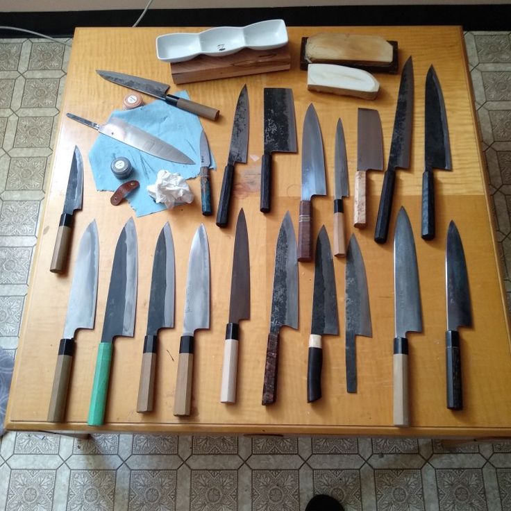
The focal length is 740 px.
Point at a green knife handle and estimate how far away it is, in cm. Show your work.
Location: (100, 384)
Edge pixels: (94, 425), (106, 342)
Size in pixels = √((106 − 94)² + (425 − 342)²) = 84 px
Physical size ≈ 13.4 cm
Depth = focal length × physical size ÷ size in pixels = 740 × 13.4 ÷ 84 = 118.0 cm
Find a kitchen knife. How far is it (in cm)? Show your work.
Location: (404, 312)
Edge pixels: (400, 424), (404, 210)
Size in pixels = √((404 − 400)² + (424 − 210)²) = 214 px
Physical size ≈ 35.7 cm
Depth = focal length × physical size ÷ size in pixels = 740 × 35.7 ÷ 214 = 123.4 cm
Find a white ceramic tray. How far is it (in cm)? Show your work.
Location: (221, 40)
Edge pixels: (156, 50), (287, 32)
Size in pixels = √((287 − 156)² + (50 − 32)²) = 132 px
Physical size ≈ 25.5 cm
Depth = focal length × physical size ÷ size in pixels = 740 × 25.5 ÷ 132 = 143.0 cm
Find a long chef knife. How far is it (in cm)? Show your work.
Location: (116, 316)
Edge pixels: (94, 425), (132, 219)
Size in pixels = √((132 − 94)² + (425 − 219)²) = 209 px
Physical size ≈ 35.2 cm
Depth = focal length × physical size ÷ size in pixels = 740 × 35.2 ÷ 209 = 124.6 cm
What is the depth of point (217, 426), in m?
1.175
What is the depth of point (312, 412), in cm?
118.0
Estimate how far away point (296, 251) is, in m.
1.276
